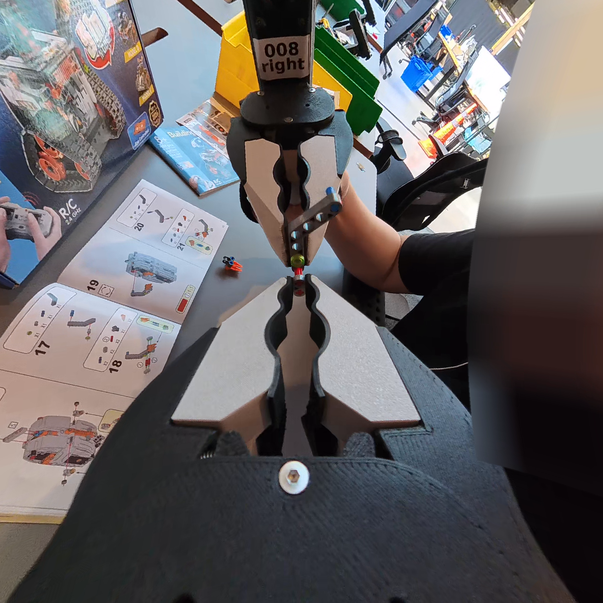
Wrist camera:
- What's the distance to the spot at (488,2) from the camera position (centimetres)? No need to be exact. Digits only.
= 429
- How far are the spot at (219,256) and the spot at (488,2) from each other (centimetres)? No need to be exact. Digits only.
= 716
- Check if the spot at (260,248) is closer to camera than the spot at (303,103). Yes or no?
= no
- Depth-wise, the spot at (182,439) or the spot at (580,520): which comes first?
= spot at (182,439)
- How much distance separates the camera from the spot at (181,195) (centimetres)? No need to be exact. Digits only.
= 38
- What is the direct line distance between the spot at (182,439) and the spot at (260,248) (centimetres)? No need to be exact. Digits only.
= 37
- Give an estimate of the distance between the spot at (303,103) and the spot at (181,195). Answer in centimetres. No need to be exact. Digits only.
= 26
